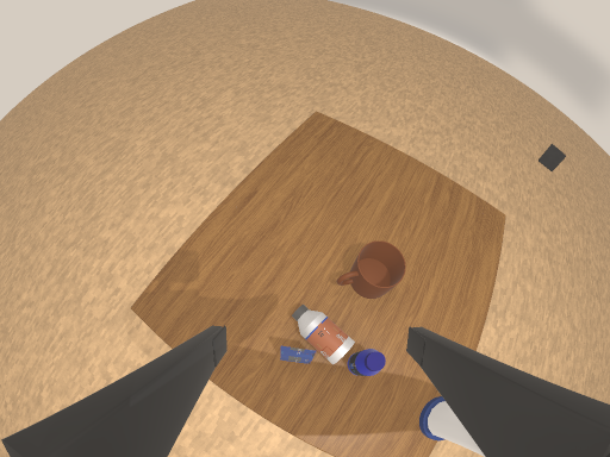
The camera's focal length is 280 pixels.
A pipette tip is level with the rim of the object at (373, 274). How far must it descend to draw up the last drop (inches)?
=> 2.9in
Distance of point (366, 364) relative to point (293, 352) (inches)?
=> 4.4in
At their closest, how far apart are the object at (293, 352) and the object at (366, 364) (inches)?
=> 2.6in
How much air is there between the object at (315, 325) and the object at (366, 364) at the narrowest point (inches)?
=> 0.6in
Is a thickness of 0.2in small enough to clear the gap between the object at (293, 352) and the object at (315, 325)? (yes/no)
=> yes
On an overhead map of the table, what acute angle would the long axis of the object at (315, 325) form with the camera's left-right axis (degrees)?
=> 44 deg
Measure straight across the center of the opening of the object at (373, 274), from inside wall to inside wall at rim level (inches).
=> 3.4in
